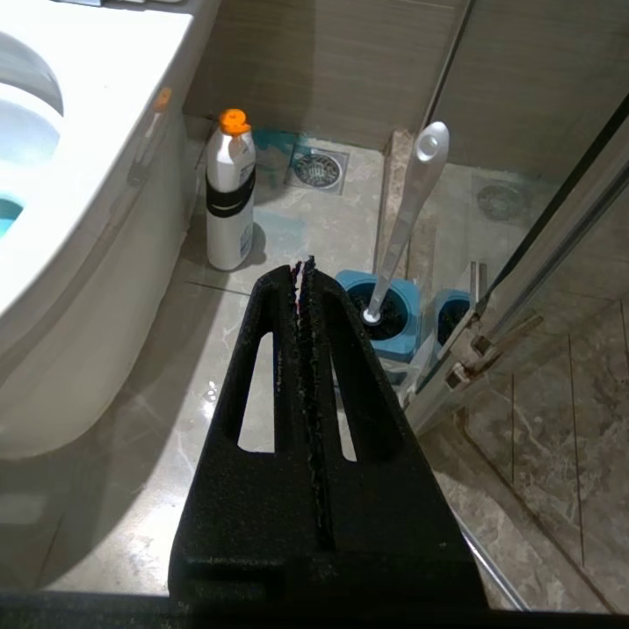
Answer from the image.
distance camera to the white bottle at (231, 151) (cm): 68.2
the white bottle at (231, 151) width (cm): 6.0
